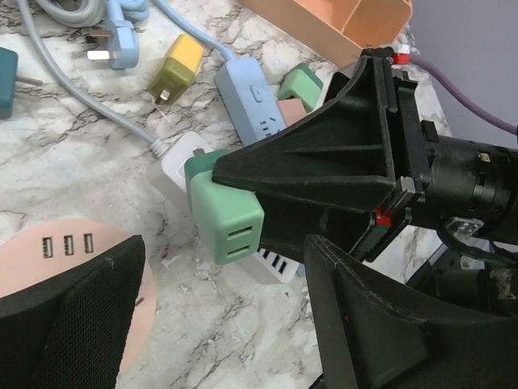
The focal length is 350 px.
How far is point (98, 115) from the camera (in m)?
0.28
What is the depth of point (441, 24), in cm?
65.1
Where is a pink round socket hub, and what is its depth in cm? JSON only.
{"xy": [60, 243], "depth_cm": 21.9}
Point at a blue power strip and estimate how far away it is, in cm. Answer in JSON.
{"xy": [239, 79], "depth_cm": 33.7}
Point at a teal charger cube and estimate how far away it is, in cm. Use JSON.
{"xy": [227, 210], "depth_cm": 16.0}
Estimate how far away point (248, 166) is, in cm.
16.8
